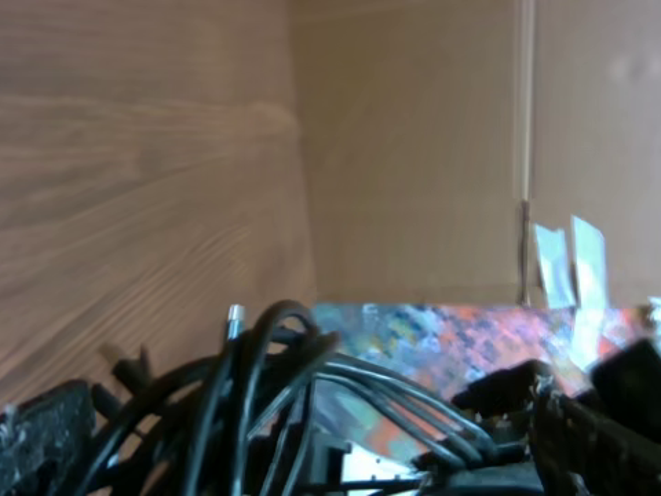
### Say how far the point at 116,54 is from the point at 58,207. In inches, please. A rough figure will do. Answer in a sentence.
The point at 116,54 and the point at 58,207 sit about 6 in from each other.

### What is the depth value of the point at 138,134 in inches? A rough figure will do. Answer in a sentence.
Measured from the camera, the point at 138,134 is 17 in away.

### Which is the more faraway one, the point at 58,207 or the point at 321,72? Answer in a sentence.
Of the point at 58,207 and the point at 321,72, the more distant from the viewpoint is the point at 321,72.

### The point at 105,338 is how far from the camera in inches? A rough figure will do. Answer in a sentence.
In this image, the depth of the point at 105,338 is roughly 15 in.

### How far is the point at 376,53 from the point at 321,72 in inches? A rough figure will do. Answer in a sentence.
The real-world distance between the point at 376,53 and the point at 321,72 is approximately 4 in.

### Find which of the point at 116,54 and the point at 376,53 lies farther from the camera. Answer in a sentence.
Of the point at 116,54 and the point at 376,53, the more distant from the viewpoint is the point at 376,53.

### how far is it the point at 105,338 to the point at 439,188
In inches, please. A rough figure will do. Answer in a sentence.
The vector from the point at 105,338 to the point at 439,188 has a length of 27 in.

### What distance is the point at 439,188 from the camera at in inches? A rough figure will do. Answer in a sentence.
From the lens, the point at 439,188 is about 35 in away.

